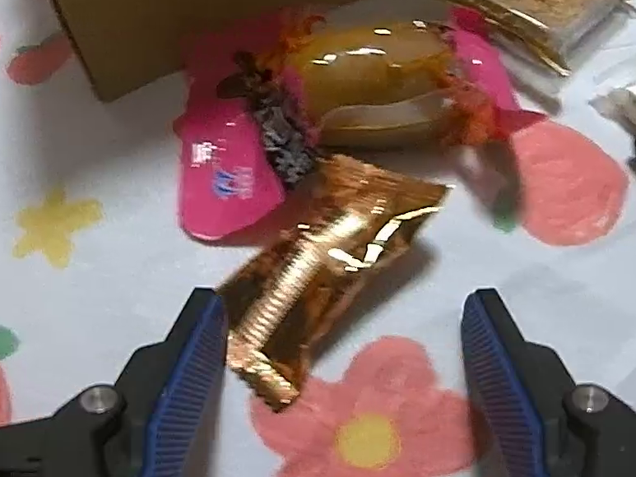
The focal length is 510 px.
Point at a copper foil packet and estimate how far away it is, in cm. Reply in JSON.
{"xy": [369, 212], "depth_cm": 12.5}
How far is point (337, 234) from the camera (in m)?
0.122
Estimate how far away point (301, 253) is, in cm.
12.1
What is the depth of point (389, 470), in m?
0.102
